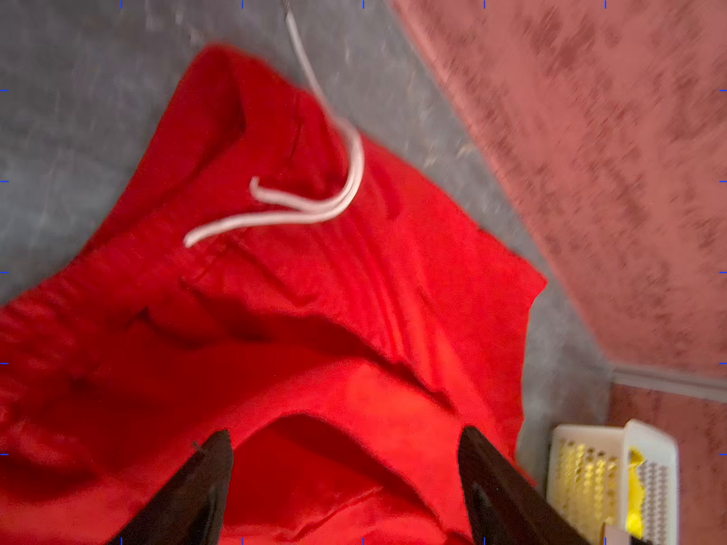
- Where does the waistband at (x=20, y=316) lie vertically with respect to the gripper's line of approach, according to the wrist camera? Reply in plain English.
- A correction of 5 millimetres up.
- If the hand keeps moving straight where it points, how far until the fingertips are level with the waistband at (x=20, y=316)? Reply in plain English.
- It's 61 millimetres.
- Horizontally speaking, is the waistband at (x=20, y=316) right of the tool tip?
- no
